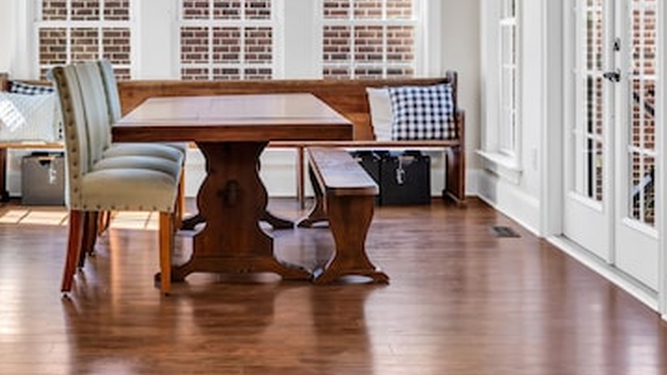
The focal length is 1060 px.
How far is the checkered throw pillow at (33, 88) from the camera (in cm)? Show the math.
Endpoints: (8, 87), (54, 89)
Physical span ≈ 32.0 cm
Span in the image = √((54 - 8)² + (89 - 87)²) = 46 px
Depth = focal length × physical span / span in the image = 1060 × 32.0 / 46 = 737.4 cm
